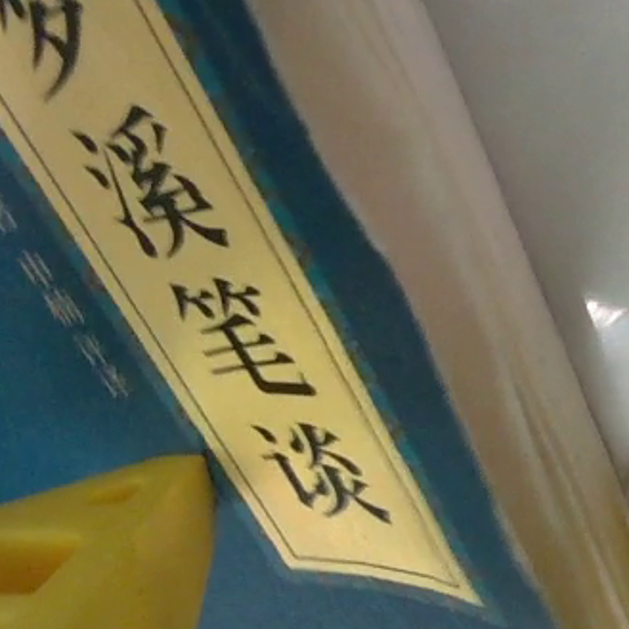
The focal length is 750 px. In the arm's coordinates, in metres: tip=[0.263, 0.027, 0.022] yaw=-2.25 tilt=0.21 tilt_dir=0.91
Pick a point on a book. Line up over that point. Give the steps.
Book: at (153, 188)
Where the gripper would land: (425, 496)
Error right in the picture ≈ -0.027 m
Error up in the picture ≈ 0.043 m
Picture right, in the arm's axes = (cos(yaw), sin(yaw)) = (cos(-2.25), sin(-2.25)) = (-0.628, -0.778)
Picture up, in the arm's axes = (-sin(yaw), cos(yaw)) = (0.778, -0.628)
Move = error right × picture right + error up × picture up = -0.027 × (-0.628, -0.778) + 0.043 × (0.778, -0.628) = (0.050, -0.006) m
Target = tip + move = (0.263, 0.027) + (0.050, -0.006) = (0.313, 0.021) m
Length of the move = √(0.050² + (-0.006)²) = 0.050 m
Lined up to begin with (within 0.02 m)? 0.050 ≥ 0.02, so no
